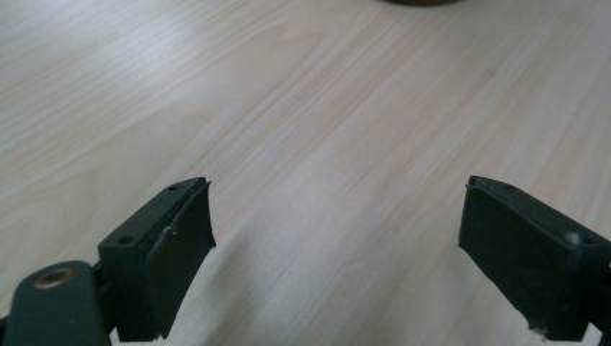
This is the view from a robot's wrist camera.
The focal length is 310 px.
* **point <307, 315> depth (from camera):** 4 in.
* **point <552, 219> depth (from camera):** 3 in.
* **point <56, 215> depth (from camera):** 5 in.
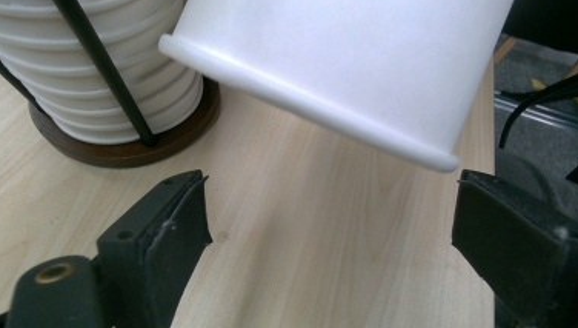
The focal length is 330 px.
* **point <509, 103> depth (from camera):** 45 in.
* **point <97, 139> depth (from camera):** 7 in.
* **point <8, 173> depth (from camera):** 7 in.
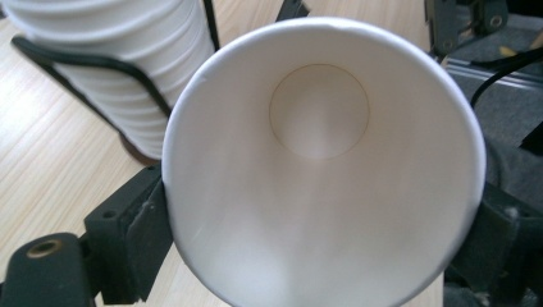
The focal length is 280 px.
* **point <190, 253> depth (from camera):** 3 in.
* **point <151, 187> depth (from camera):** 3 in.
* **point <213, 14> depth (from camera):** 7 in.
